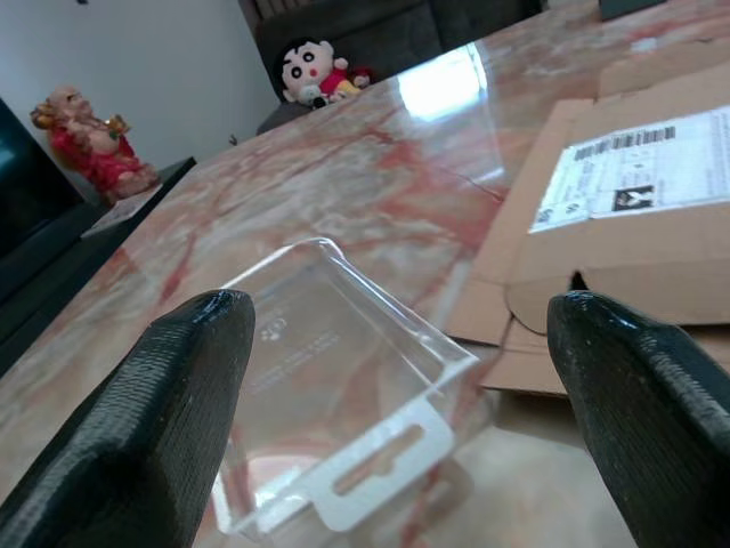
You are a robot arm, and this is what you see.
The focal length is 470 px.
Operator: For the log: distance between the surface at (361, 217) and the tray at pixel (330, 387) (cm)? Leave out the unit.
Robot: 17.6
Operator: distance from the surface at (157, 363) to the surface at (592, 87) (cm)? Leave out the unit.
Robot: 43.3
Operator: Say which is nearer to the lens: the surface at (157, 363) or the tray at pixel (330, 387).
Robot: surface at (157, 363)
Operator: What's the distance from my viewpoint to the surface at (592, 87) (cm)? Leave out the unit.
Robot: 39.5
